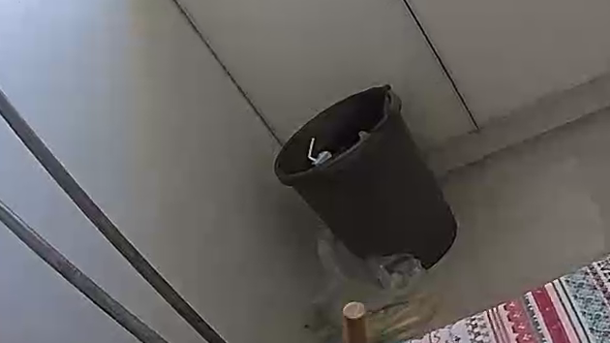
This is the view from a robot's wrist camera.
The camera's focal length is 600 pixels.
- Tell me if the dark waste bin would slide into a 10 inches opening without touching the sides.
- yes
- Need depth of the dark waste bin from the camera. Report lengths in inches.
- 39.8 inches or so.
